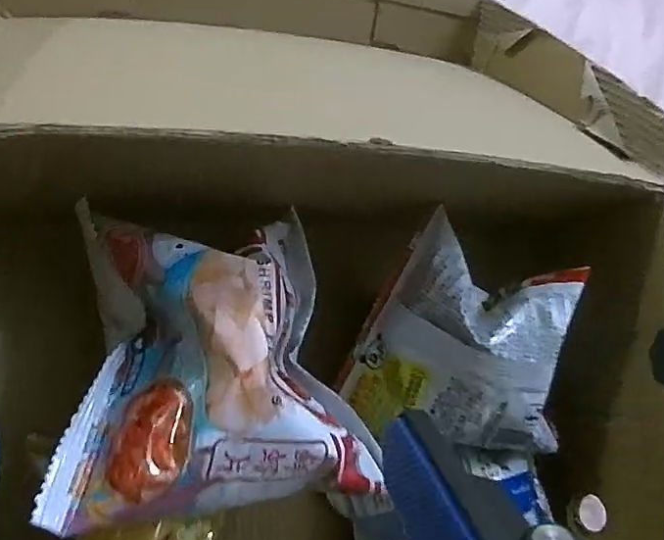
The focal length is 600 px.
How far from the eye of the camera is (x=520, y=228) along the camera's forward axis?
0.290 metres

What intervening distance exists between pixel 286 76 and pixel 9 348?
15.1 centimetres

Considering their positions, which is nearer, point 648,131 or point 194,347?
point 194,347

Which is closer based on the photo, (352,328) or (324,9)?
(352,328)

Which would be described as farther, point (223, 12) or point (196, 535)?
point (223, 12)

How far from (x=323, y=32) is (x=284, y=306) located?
0.189 metres

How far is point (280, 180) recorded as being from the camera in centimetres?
19.0

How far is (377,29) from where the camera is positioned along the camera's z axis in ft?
1.108

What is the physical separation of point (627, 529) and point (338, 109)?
0.757 feet

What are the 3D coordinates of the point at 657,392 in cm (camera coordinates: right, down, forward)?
(15.0, 5.3, 24.0)

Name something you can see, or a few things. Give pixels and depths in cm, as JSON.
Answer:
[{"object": "pale blue shrimp snack bag", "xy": [205, 393], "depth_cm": 16.1}, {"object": "open cardboard box", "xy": [626, 256], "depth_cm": 25.9}]

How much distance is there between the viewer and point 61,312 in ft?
0.724

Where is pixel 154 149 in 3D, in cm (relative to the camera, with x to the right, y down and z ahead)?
(-4.6, -3.2, 15.3)

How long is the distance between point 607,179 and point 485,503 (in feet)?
0.554

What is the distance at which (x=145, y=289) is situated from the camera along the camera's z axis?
0.591 ft

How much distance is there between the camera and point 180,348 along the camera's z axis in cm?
16.8

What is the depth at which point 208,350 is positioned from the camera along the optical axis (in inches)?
6.49

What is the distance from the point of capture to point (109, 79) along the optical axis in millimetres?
175
